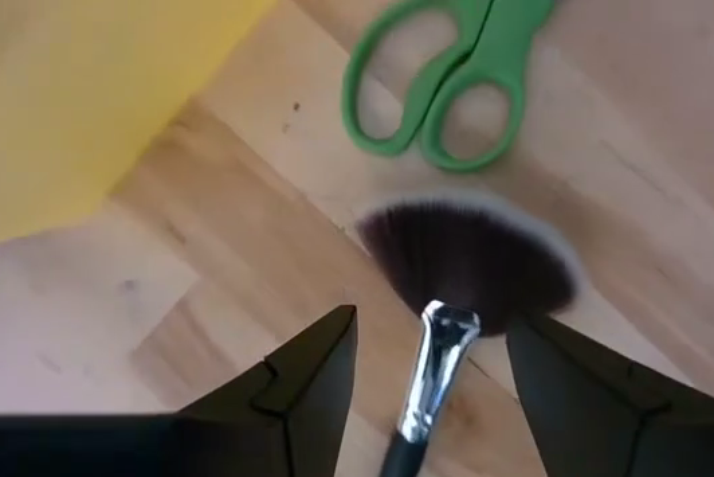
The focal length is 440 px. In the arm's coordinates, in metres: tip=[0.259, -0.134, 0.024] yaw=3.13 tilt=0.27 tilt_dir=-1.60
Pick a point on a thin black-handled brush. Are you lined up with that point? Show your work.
Thin black-handled brush: pixel (478, 264)
Going straight down, the gripper lands at: (427, 296)
Offset right in the image: about 0.017 m
Offset up in the image: about 0.010 m
Image right, in the arm's axes = (cos(yaw), sin(yaw)) = (cos(3.13), sin(3.13)) = (-1.000, 0.012)
Image up, in the arm's axes = (-sin(yaw), cos(yaw)) = (-0.012, -1.000)
Move = offset right * image right + offset up * image up = 0.017 * (-1.000, 0.012) + 0.010 * (-0.012, -1.000) = (-0.017, -0.010) m
Goal = tip + move = (0.259, -0.134) + (-0.017, -0.010) = (0.242, -0.144) m
Distance to move = sqrt((-0.017)^2 + (-0.010)^2) = 0.01972 m
Lined up (within 0.02 m)? 0.01972 < 0.02, so yes
